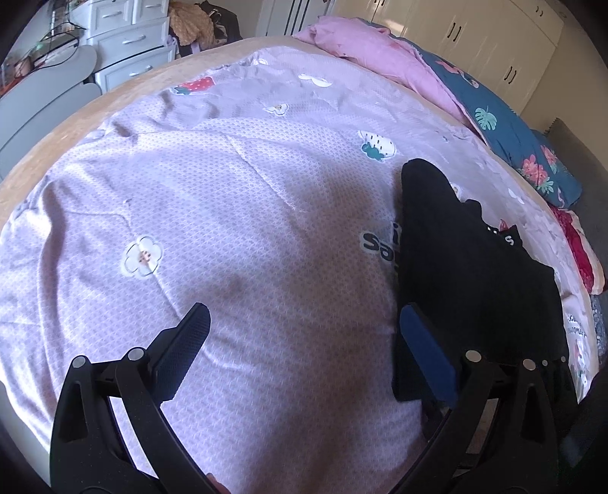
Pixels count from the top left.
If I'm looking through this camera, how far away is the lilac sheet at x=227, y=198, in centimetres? 18.7cm
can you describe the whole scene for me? it's a bedroom seen from above a bed with a pale purple cover that has little fruit and flower prints. a black piece of cloth lies on the bed, with pink and teal floral bedding piled toward the far side. there are cream cupboards and a white set of drawers in the background.
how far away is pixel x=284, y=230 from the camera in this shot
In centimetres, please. 18.2cm
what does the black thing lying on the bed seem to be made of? soft fabric
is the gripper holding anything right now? no, its jaws are open with nothing gripped between them.
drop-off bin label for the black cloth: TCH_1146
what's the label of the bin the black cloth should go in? TCH_1146
